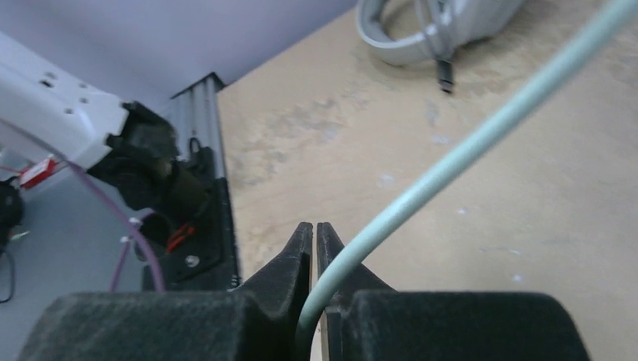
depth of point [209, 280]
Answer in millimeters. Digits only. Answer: 393
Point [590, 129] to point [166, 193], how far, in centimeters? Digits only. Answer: 41.9
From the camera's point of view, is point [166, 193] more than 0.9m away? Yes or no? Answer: No
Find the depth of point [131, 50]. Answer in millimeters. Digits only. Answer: 596
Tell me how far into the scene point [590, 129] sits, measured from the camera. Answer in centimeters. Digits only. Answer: 31.1
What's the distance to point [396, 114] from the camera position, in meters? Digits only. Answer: 0.419
